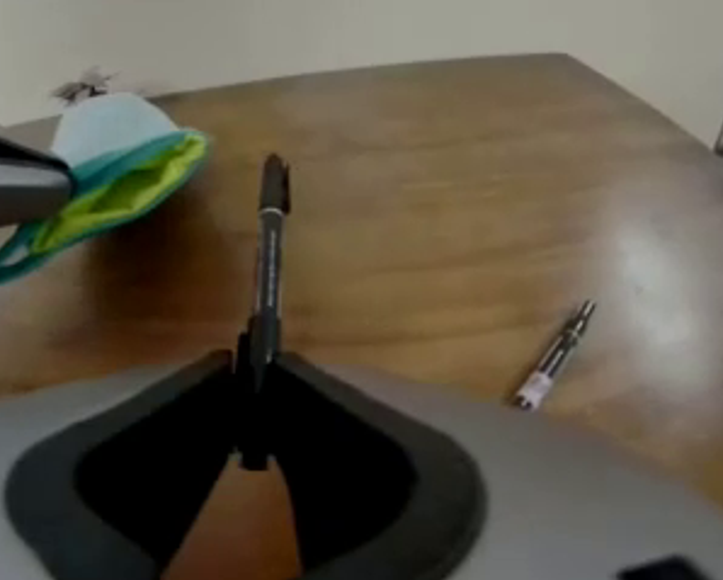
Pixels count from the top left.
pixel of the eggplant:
Eggplant not found
